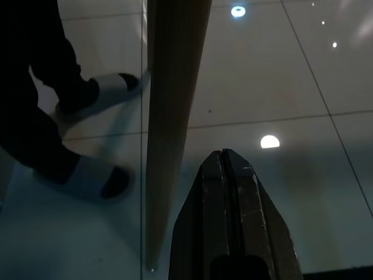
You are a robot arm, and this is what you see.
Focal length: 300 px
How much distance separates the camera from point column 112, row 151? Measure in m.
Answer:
0.812
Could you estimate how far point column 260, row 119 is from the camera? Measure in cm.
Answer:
83.5
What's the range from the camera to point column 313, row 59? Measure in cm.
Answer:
93.1
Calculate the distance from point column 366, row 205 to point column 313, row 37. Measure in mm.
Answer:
576
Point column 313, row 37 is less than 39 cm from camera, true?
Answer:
No
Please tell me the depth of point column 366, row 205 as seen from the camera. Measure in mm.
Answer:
708
